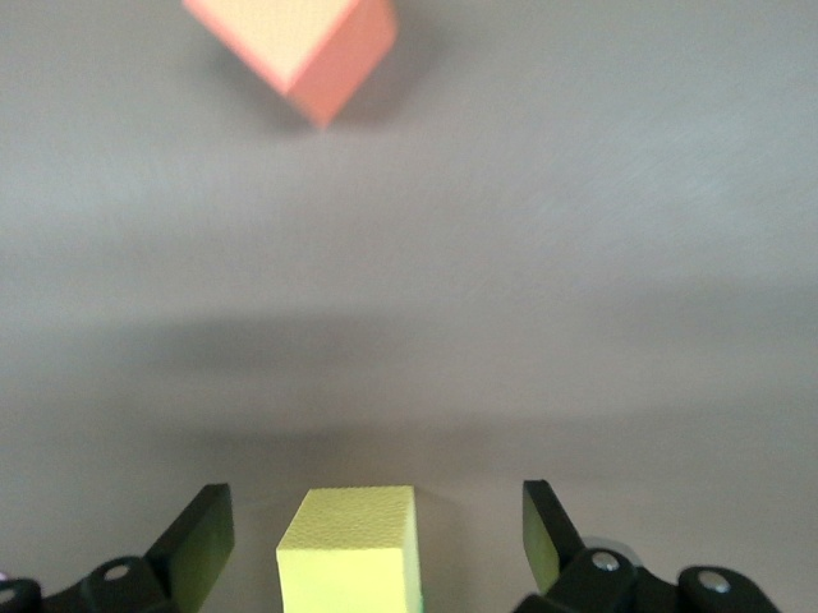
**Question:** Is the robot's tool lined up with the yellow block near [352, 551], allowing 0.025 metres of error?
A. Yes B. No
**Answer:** B.

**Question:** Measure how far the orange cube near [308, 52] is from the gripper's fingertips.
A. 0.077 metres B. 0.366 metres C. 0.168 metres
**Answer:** C.

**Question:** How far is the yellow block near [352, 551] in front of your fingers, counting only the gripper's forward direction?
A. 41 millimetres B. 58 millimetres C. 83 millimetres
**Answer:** A.

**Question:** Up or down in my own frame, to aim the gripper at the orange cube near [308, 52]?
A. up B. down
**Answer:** A.

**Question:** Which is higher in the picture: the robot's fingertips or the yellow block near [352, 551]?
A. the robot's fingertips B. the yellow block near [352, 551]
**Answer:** A.

